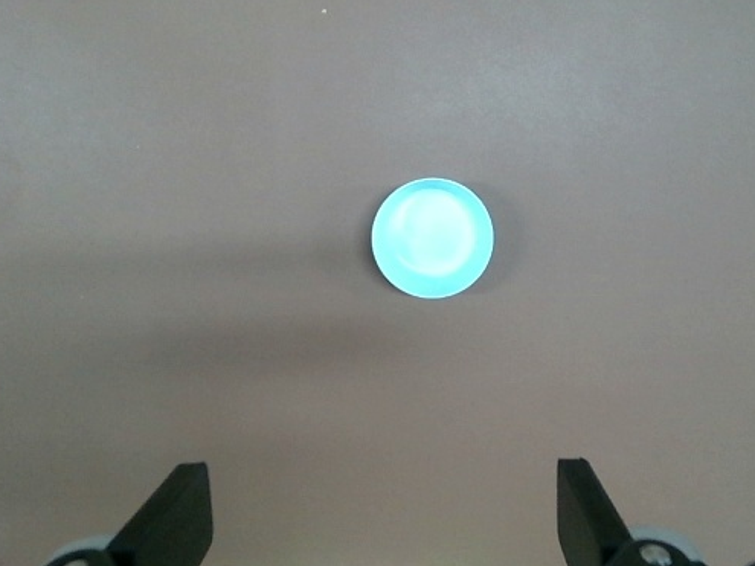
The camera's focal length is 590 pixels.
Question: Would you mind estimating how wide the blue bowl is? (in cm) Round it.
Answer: 12

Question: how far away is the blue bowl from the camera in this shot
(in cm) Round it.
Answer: 60

